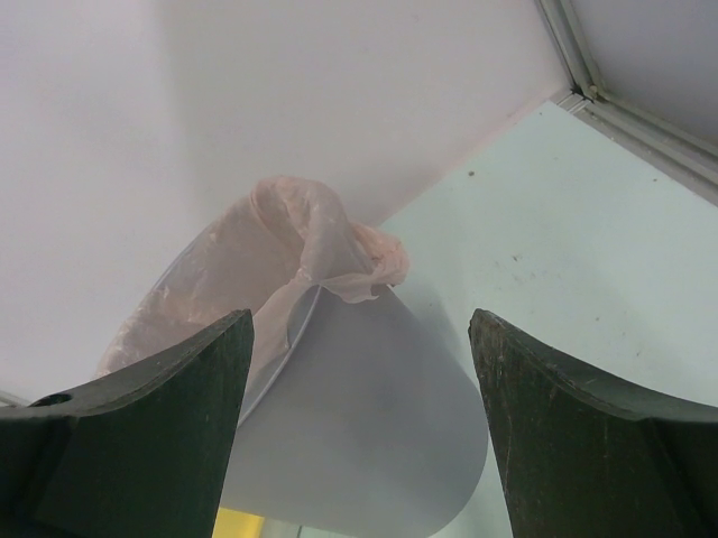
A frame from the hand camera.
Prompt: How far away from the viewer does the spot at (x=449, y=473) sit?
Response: Approximately 14.0 inches.

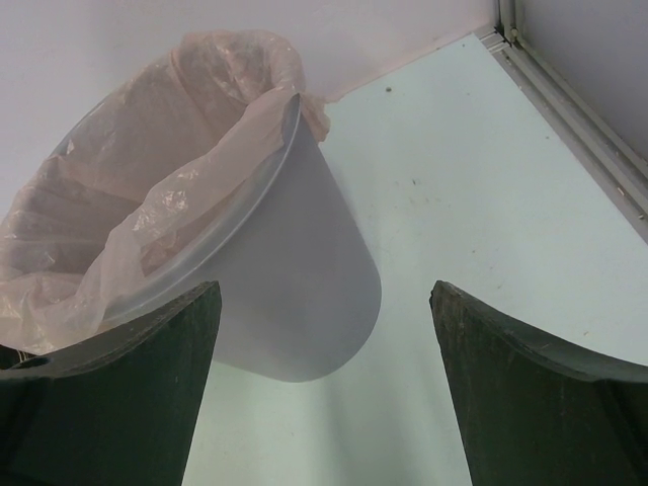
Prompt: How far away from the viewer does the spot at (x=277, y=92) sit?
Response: Approximately 8.9 inches.

